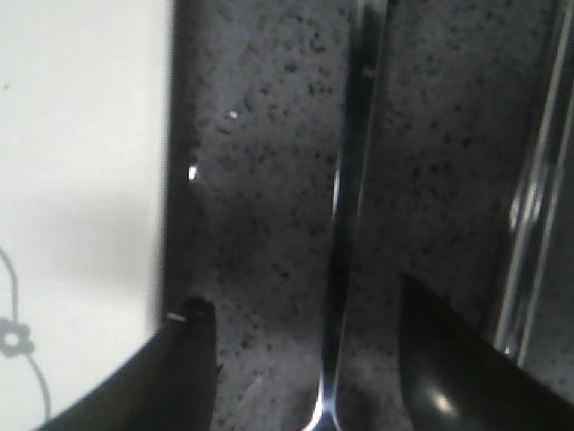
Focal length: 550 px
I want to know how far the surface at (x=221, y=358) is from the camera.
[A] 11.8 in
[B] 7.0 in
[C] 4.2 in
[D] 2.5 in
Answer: C
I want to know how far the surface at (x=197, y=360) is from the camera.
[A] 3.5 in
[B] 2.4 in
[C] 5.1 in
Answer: A
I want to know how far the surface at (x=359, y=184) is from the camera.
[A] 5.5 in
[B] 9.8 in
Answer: A
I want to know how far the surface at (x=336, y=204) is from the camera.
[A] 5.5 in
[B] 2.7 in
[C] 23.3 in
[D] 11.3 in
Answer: A
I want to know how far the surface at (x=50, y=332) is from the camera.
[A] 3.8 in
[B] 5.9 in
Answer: B
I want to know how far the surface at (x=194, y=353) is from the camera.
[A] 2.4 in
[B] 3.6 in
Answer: B
